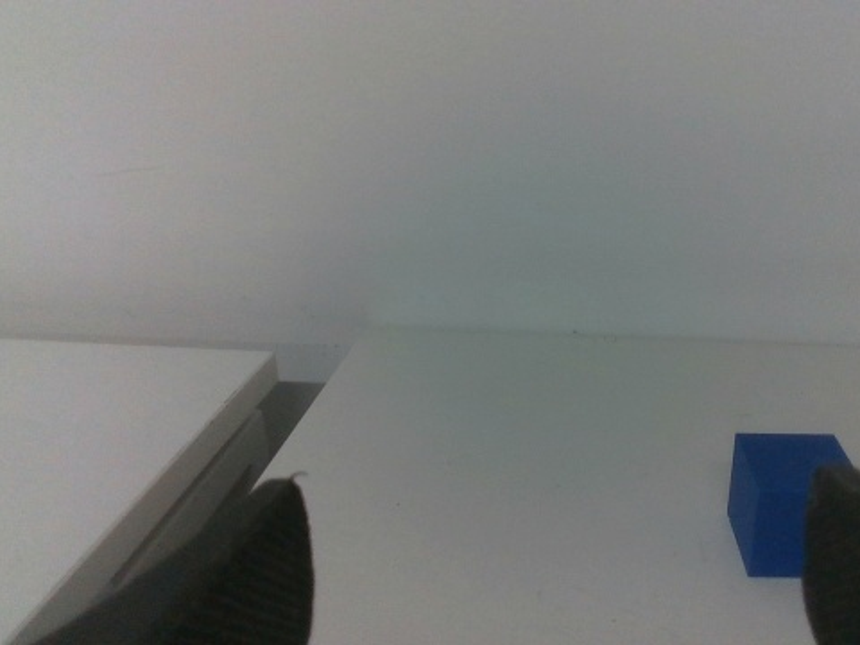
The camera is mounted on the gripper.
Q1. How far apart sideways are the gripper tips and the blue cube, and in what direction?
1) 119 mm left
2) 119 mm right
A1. 2

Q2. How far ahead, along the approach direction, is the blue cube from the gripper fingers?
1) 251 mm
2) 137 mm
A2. 1

